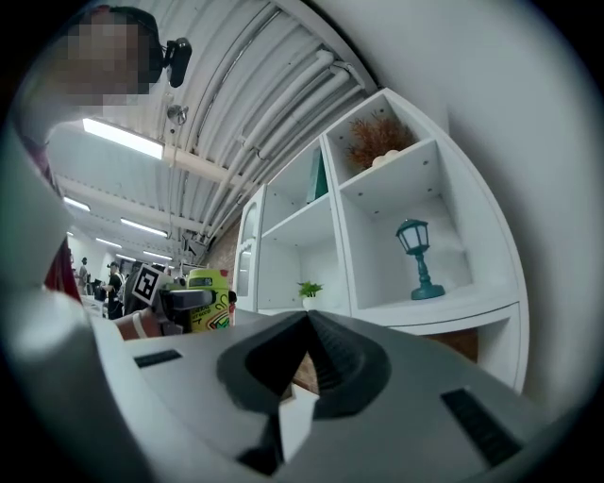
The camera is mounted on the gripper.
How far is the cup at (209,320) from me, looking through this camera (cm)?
20.2 centimeters
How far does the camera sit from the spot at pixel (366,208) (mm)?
440 millimeters
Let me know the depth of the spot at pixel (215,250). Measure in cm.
302.3 centimeters
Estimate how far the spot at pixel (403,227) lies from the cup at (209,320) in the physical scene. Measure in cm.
44.0 centimeters
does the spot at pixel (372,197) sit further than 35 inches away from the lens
nope
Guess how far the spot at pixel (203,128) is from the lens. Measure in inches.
46.6 inches
